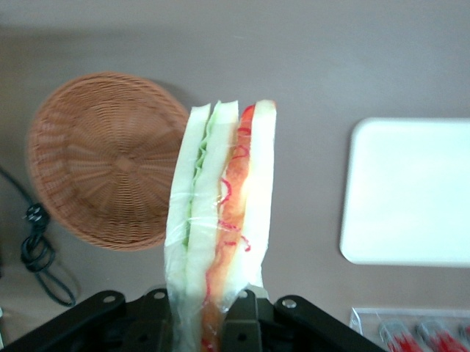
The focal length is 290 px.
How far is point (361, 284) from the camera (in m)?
0.559
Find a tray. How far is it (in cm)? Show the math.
Position in the image: (407, 190)
Opposite edges: (404, 265), (406, 119)
Size in the image = √((406 - 404)² + (265 - 119)²) = 146 px
Actual size ≈ 27.5 cm
Depth = focal length × actual size / size in the image = 290 × 27.5 / 146 = 54.6 cm
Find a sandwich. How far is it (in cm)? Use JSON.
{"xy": [220, 219], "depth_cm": 12.0}
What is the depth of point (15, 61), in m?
0.474
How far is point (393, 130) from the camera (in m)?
0.479
